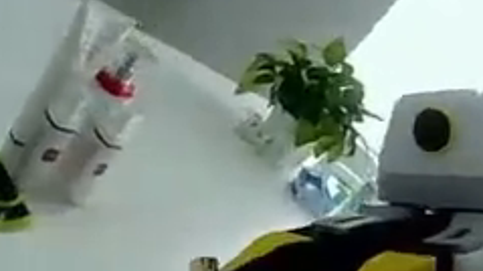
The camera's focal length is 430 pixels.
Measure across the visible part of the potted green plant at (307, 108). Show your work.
Actual size ≈ 33.4 cm
Edge pixels: (283, 47), (328, 158)
Size in pixels = √((328 − 283)² + (158 − 47)²) = 120 px
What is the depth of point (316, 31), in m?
2.576
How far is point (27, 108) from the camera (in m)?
0.372
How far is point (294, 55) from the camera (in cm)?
114.5
